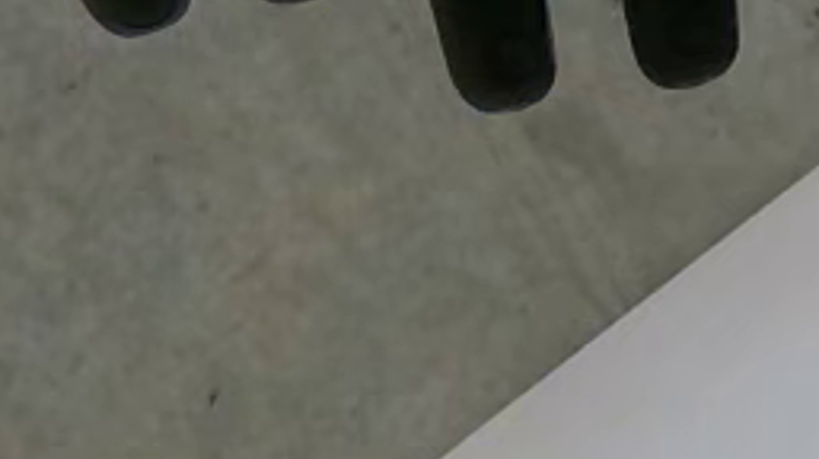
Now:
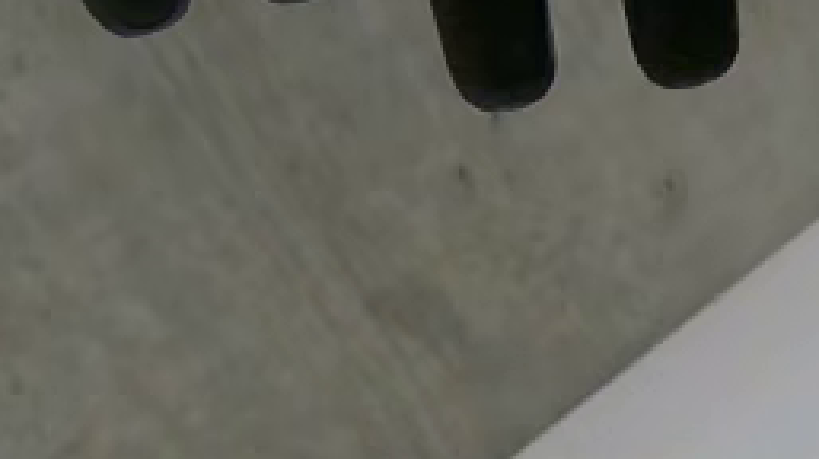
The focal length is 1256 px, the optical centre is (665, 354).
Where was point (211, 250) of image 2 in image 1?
[379, 74]
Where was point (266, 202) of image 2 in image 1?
[429, 27]
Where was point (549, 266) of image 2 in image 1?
[701, 94]
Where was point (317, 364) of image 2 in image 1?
[479, 189]
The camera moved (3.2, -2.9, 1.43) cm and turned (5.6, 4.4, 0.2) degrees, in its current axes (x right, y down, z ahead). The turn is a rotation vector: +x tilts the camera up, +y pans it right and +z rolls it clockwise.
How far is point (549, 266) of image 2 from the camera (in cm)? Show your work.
In image 1: (701, 94)
Lens distortion: small
Corrected for the turn = (701, 94) rotated by (-5.6, -4.4, -0.2) degrees = (604, 220)
Parallax in x = 604 - 549 = 55 px
Pixels from centre = 604 - 665 = -61 px
Depth = (focal length * move right - pixels from centre * move ahead) / parallax = (1256 * 3.2 - (-61) * 1.43) / 55 = (4019.2 - (-87.23)) / 55 = 4106.43 / 55 = 74.7 cm
